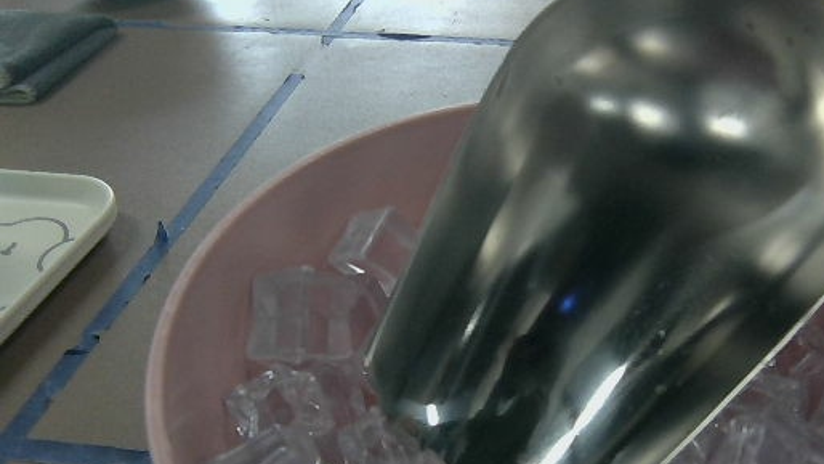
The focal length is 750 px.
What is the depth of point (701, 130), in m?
0.148
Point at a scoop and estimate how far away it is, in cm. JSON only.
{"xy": [678, 162], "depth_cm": 14.8}
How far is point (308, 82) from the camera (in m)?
0.492
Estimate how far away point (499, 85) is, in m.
0.167
